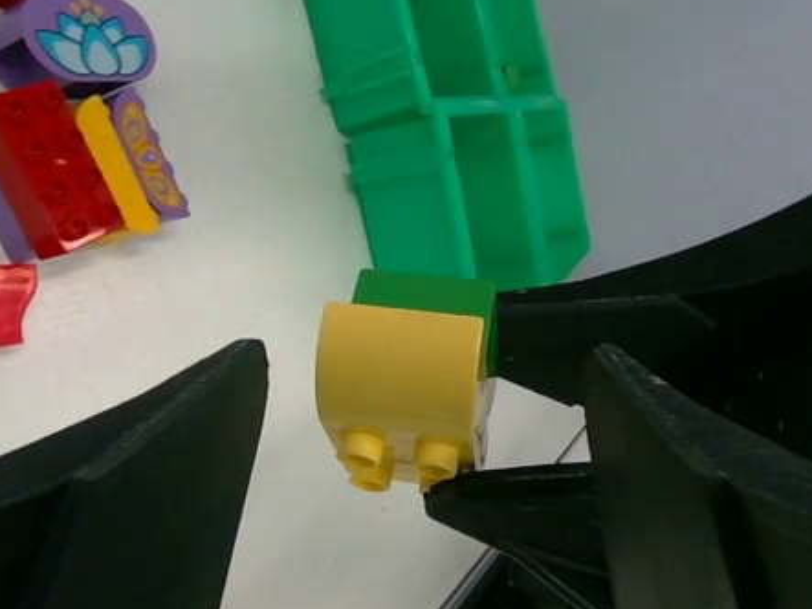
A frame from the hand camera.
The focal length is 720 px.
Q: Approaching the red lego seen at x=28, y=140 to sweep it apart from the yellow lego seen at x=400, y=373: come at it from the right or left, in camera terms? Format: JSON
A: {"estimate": "right"}
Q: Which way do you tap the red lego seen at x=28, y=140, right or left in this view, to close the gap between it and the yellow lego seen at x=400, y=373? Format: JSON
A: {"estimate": "right"}
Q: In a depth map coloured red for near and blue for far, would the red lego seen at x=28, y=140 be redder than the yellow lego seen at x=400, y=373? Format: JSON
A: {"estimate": "no"}
